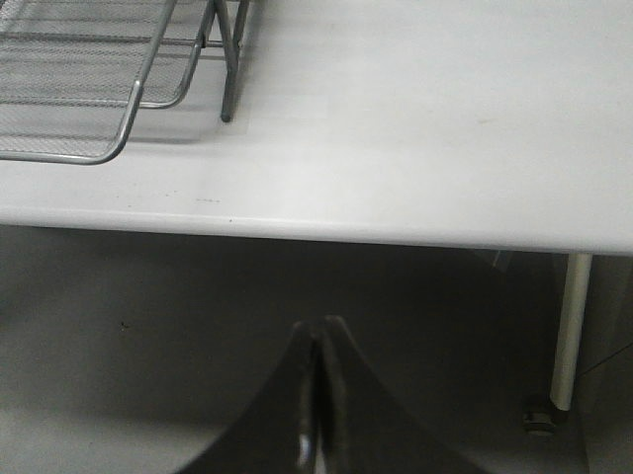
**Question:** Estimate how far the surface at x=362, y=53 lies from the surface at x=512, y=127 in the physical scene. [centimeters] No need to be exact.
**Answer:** It comes to 17 centimeters.

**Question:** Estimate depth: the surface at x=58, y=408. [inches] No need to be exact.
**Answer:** It's about 43 inches away.

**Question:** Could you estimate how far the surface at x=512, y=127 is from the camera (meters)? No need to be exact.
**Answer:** Roughly 0.45 meters.

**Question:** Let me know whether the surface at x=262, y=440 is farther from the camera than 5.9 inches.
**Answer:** No.

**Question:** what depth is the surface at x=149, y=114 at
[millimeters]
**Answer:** The camera is 476 millimeters from the surface at x=149, y=114.

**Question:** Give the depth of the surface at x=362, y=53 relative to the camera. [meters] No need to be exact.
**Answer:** 0.51 meters from the camera.

